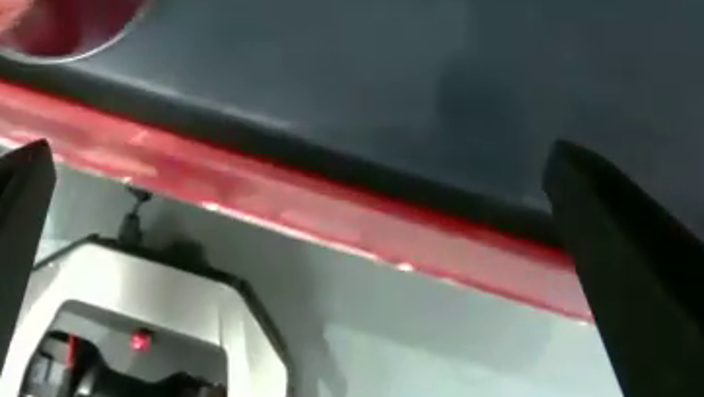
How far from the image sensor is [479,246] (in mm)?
188

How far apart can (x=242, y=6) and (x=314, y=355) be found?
97.5 cm

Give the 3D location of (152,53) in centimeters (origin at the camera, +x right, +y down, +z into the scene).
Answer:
(-5.7, -4.1, 17.6)

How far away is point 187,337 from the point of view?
3.063 ft

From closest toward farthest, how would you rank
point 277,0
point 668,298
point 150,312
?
point 668,298, point 277,0, point 150,312

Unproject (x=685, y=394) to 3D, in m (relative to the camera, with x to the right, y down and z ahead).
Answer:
(0.043, 0.026, 0.094)

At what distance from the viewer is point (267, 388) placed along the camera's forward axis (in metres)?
0.921

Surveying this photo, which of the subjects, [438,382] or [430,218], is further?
[438,382]

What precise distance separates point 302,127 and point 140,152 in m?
0.051

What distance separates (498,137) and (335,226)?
54 millimetres

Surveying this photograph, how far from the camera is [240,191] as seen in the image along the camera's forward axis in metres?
0.195

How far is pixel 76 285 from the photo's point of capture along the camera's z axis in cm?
90.6

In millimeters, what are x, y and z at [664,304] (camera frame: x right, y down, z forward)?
(43, 15, 98)

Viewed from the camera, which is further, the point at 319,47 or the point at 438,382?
the point at 438,382

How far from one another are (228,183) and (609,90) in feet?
0.355

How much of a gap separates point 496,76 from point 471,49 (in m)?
0.010

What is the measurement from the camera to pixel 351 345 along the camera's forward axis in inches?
43.09

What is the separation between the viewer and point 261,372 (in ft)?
3.019

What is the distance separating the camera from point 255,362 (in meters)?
0.920

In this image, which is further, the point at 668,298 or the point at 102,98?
the point at 102,98

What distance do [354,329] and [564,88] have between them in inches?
37.25

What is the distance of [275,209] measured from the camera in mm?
200

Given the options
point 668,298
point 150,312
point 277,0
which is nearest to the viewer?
point 668,298
